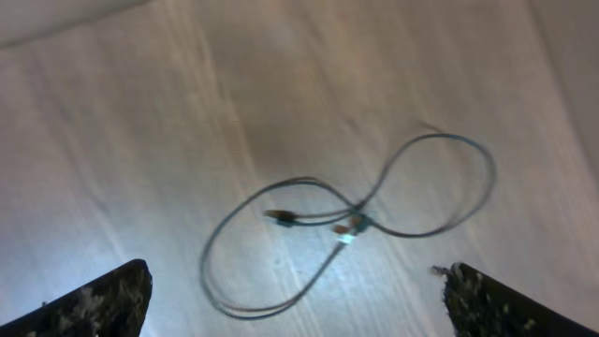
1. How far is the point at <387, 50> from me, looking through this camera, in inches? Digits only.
13.8
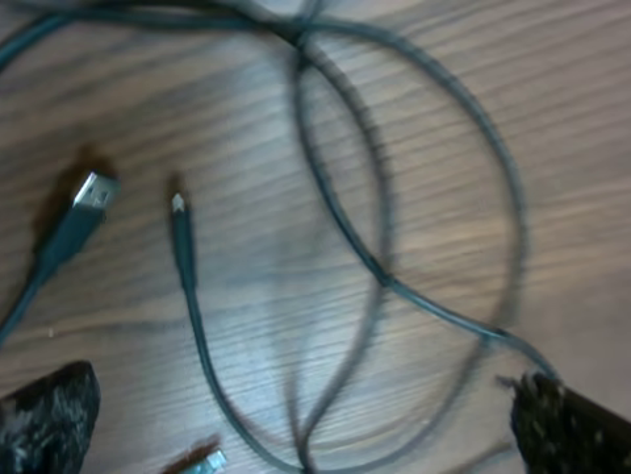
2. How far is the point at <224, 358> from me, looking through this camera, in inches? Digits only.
7.8
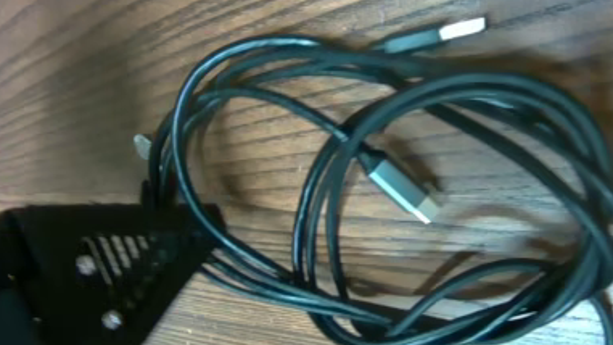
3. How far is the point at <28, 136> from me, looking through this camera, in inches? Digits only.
12.2
